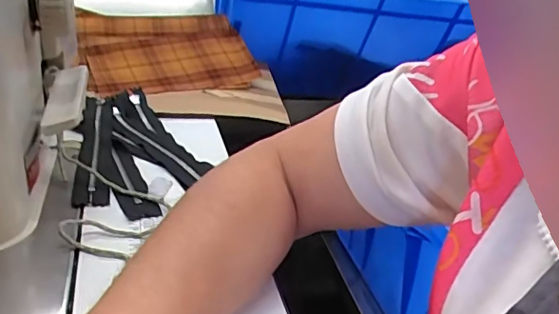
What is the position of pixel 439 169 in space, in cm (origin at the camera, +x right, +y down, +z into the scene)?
(8.5, 0.7, 28.3)

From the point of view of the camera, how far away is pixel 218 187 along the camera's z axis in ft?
1.035

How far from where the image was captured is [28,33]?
36.5 cm

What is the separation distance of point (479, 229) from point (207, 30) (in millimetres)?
510

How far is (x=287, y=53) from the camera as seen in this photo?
2.495 ft

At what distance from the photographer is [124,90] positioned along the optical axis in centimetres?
56.5

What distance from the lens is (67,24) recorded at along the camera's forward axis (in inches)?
14.37

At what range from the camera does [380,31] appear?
74.0cm

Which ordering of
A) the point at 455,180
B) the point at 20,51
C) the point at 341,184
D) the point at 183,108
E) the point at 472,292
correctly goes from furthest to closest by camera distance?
the point at 183,108, the point at 20,51, the point at 341,184, the point at 455,180, the point at 472,292

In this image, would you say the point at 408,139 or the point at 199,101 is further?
the point at 199,101

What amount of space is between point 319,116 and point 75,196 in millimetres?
200

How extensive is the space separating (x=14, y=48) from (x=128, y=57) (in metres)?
0.267

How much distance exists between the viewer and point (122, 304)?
244mm

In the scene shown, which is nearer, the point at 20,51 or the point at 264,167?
the point at 264,167

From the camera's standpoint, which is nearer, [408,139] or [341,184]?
[408,139]

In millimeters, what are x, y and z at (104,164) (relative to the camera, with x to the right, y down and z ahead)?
(-148, 6, 447)

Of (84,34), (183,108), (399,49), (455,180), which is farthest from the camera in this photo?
(399,49)

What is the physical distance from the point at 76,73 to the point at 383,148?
0.257 metres

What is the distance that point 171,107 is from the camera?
56.0cm

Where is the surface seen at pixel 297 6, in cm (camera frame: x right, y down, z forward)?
(2.3, -19.5, 68.8)

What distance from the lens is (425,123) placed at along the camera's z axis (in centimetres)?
28.3

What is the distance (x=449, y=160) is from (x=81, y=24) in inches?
19.69

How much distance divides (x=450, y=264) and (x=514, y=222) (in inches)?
1.43
